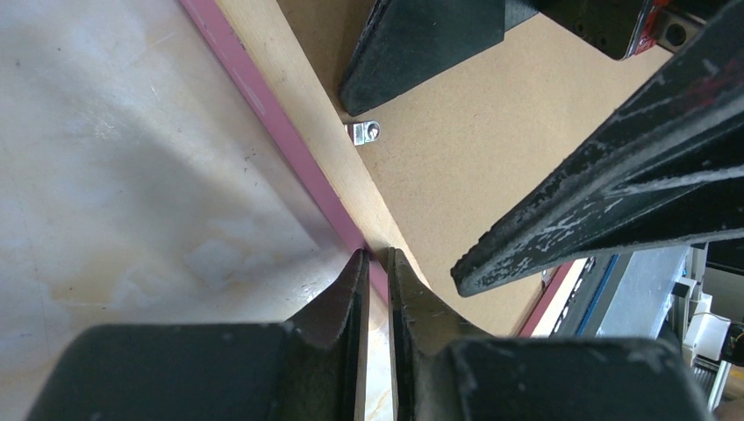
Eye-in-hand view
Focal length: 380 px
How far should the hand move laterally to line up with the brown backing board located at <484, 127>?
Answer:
Right 56 millimeters.
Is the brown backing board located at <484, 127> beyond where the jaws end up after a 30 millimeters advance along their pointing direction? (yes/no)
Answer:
Yes.
